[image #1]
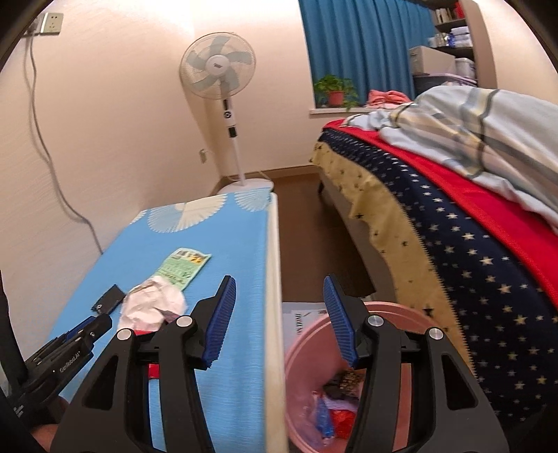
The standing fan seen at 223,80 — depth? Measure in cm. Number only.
98.4
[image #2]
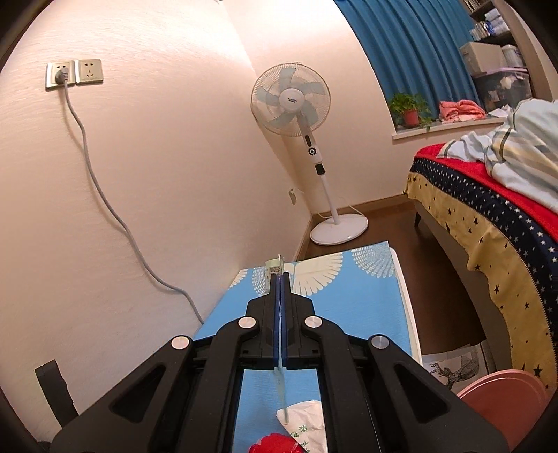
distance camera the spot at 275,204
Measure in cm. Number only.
106.6
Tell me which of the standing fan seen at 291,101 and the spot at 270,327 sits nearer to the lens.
spot at 270,327
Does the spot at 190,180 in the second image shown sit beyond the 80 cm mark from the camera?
No.
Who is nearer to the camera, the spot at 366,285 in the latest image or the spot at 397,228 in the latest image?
spot at 366,285 in the latest image
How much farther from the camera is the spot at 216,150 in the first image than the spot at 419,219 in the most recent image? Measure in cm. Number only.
46.0
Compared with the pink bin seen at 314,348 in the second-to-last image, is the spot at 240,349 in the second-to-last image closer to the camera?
Yes.
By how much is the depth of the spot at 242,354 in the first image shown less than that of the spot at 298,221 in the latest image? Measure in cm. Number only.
111.0
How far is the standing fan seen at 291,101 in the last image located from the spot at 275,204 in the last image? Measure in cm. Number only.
54.8
